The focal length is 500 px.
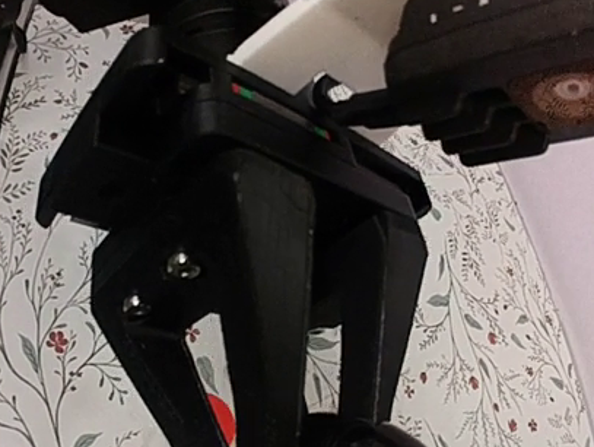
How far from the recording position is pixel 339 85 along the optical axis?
0.389 ft

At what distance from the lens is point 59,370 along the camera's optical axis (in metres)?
0.308

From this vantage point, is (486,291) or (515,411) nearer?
(515,411)

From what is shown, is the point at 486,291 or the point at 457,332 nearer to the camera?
the point at 457,332

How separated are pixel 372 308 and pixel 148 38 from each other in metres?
0.075

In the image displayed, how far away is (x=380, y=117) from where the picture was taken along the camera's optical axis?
108 mm

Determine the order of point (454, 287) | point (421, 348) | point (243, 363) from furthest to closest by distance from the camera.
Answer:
point (454, 287) → point (421, 348) → point (243, 363)

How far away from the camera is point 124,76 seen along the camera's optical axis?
0.091 meters

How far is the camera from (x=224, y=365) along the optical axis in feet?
1.223

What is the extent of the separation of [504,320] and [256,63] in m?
0.557

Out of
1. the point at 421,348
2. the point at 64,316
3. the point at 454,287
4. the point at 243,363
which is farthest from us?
the point at 454,287

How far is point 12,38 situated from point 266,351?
496mm

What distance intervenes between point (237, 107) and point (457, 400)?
0.460m

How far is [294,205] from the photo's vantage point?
0.311ft

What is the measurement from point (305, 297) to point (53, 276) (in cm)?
31.2

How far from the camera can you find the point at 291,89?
11.6cm

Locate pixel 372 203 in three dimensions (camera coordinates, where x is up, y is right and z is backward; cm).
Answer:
(0.5, 1.8, -11.6)

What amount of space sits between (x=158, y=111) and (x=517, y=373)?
1.845 ft

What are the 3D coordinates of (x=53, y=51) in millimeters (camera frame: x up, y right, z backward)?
(182, -251, -456)

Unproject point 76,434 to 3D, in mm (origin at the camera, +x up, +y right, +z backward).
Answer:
(-140, -149, -291)

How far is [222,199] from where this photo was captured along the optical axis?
0.089 meters

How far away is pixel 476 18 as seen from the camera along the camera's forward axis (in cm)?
7.4

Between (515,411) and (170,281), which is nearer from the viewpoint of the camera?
(170,281)
